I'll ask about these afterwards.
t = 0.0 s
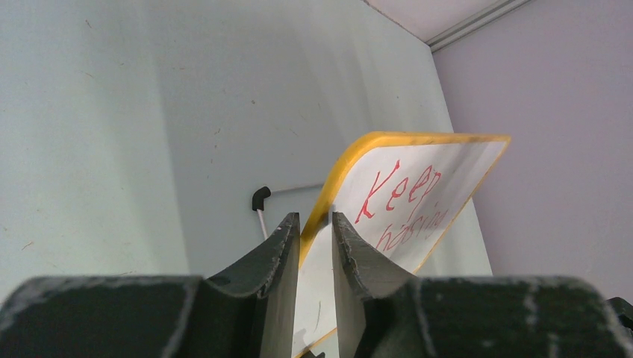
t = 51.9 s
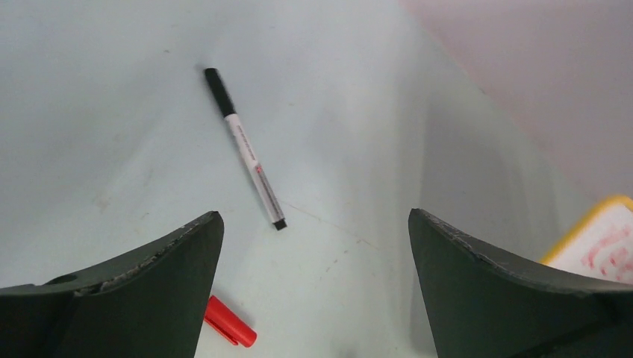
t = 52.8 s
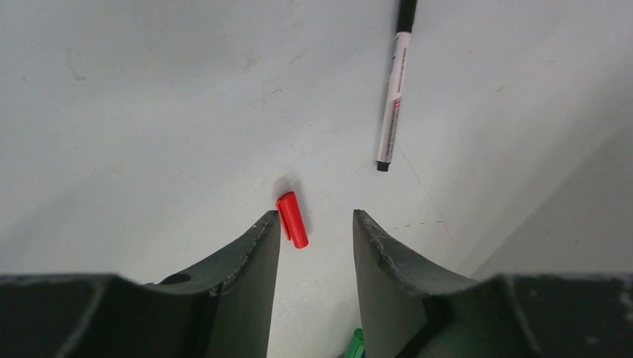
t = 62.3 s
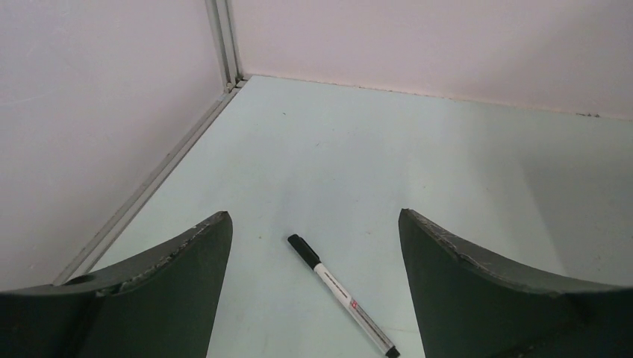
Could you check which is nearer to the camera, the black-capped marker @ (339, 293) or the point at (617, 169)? the black-capped marker @ (339, 293)
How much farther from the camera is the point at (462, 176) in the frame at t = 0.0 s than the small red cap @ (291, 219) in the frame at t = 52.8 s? 2.8 inches
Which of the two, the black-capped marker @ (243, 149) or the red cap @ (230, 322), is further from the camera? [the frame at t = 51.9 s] the black-capped marker
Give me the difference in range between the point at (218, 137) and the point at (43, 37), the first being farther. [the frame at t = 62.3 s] approximately 7.0 inches
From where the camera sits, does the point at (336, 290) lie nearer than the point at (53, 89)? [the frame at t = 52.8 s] no
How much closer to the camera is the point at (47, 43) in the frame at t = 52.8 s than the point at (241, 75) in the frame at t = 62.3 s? 18.0 inches
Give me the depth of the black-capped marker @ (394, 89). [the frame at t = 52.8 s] approximately 9.2 inches
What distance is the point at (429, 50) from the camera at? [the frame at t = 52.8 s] approximately 9.7 inches
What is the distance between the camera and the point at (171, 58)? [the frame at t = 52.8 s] approximately 7.3 inches
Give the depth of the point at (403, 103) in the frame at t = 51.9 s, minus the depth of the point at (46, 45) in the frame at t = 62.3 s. 5.4 inches
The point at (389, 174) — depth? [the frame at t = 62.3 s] approximately 16.1 inches
